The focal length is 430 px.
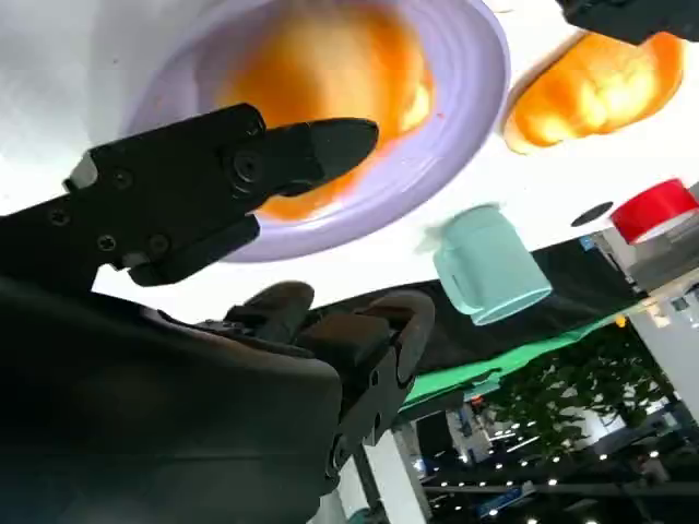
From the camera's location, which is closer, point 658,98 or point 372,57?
point 372,57

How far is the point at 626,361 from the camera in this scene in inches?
133.97

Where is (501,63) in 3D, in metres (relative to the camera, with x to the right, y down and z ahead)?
(0.072, -0.096, 0.201)

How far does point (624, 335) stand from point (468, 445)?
2.001 metres

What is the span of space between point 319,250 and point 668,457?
5402mm

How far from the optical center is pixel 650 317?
215.9cm

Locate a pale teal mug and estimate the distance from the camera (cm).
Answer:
(492,269), 38.2 cm

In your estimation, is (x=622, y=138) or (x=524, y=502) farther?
(x=524, y=502)

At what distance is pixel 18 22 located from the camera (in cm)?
13.4

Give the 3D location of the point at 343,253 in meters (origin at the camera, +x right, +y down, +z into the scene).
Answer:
(-0.006, -0.012, 0.395)

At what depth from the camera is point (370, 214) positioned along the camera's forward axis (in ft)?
0.996

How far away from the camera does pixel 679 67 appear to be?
0.243 meters

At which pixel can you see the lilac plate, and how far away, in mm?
(459,98), 236 mm

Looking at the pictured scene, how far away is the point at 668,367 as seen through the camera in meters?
2.179

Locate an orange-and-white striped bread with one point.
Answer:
[317, 64]

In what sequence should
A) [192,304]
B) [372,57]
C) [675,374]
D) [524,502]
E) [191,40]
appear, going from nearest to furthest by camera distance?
[191,40]
[372,57]
[192,304]
[675,374]
[524,502]

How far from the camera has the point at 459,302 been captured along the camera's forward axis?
38.1 cm

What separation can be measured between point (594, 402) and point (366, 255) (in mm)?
3935

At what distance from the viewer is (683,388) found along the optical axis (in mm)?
2155

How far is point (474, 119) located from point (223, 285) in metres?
0.233
